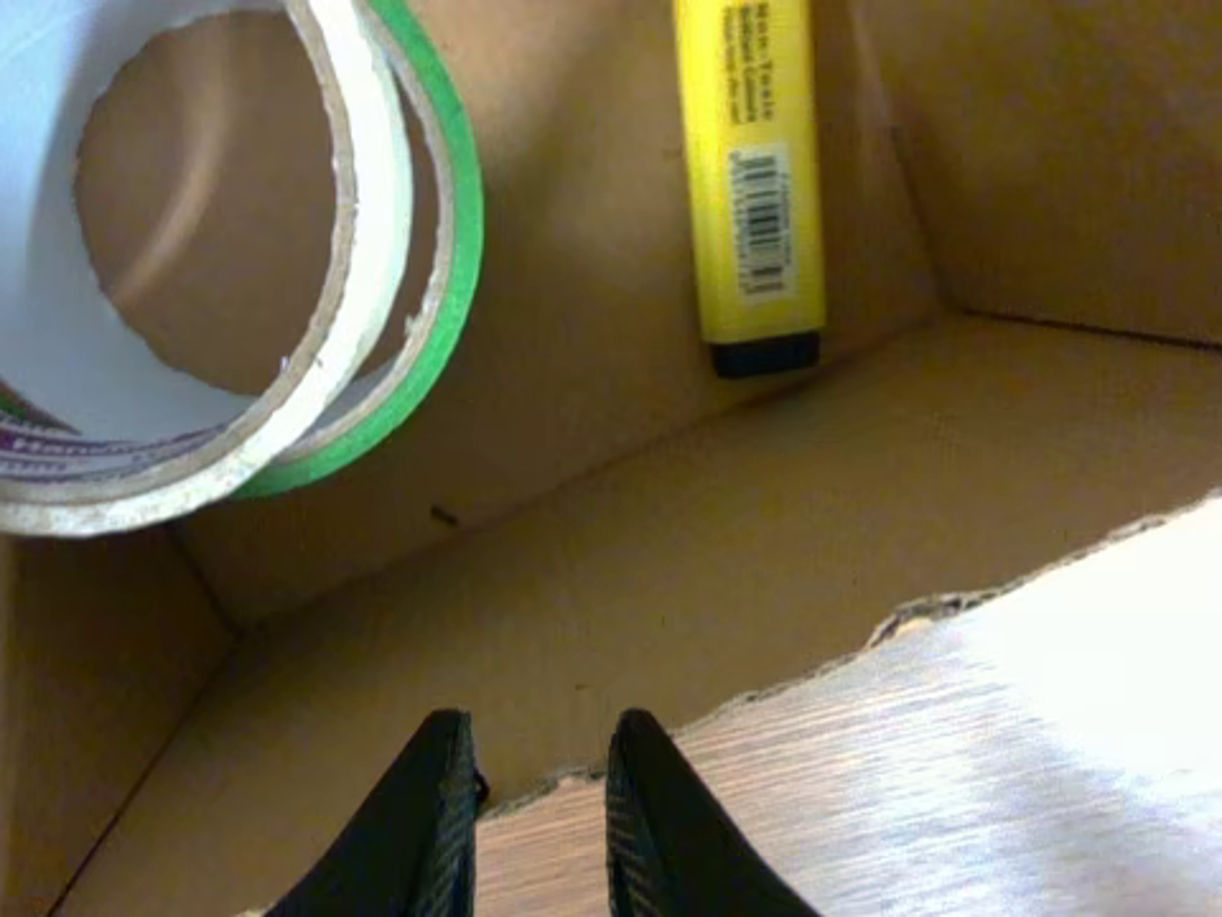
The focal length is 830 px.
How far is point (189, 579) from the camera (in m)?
0.181
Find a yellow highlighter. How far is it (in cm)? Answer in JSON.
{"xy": [744, 36], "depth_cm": 15.7}
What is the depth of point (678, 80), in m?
0.168
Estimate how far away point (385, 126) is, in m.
0.095
